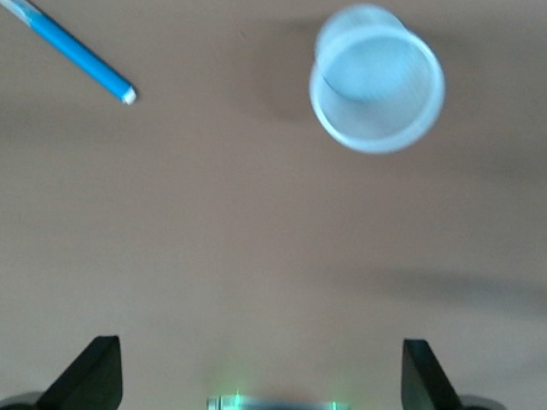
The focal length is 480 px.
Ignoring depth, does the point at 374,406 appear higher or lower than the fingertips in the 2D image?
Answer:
Lower.
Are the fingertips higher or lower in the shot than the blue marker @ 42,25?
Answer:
Lower.
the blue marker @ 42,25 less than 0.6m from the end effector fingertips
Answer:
Yes.
